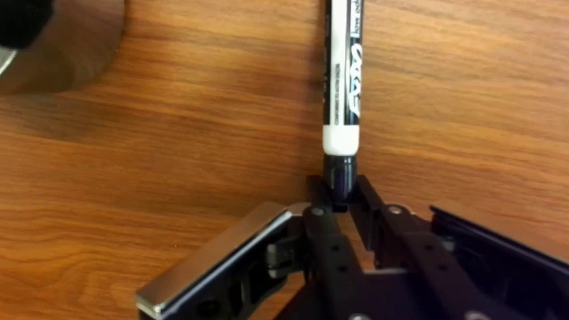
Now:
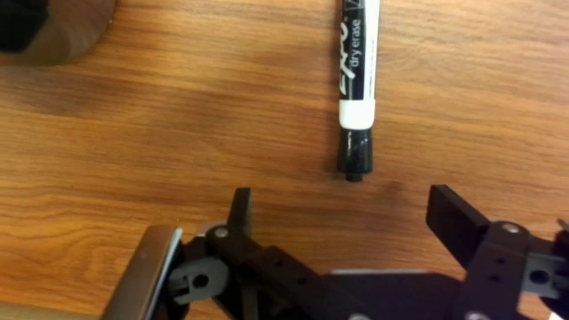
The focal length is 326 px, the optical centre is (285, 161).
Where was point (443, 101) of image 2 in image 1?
[440, 135]
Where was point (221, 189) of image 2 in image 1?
[220, 216]
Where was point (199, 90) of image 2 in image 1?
[202, 118]
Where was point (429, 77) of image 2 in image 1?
[427, 112]
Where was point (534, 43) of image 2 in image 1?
[528, 82]
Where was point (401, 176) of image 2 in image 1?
hidden
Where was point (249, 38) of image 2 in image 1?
[252, 70]
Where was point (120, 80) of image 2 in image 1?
[124, 107]
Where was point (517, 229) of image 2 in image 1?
on the gripper
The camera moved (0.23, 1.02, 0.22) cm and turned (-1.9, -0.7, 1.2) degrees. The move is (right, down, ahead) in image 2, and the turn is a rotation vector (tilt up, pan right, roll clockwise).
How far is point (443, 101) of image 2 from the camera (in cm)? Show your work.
In image 1: (440, 135)
Lens distortion: small
Corrected for the turn = (440, 135) rotated by (1.9, 0.7, -1.2) degrees = (445, 121)
Parallax in y = 121 - 101 = 20 px
Pixels from centre = 121 - 161 = -40 px
Depth = (focal length · move down - pixels from centre · move ahead) / parallax = (326 · 1.02 - (-40) · 0.22) / 20 = (332.52 - (-8.8)) / 20 = 341.32 / 20 = 17.1 cm
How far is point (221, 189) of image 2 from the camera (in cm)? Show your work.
In image 1: (220, 216)
Lens distortion: small
Corrected for the turn = (220, 216) rotated by (1.9, 0.7, -1.2) degrees = (225, 206)
Parallax in y = 206 - 189 = 17 px
Pixels from centre = 206 - 161 = 45 px
Depth = (focal length · move down - pixels from centre · move ahead) / parallax = (326 · 1.02 - 45 · 0.22) / 17 = (332.52 - 9.9) / 17 = 322.62 / 17 = 19.0 cm
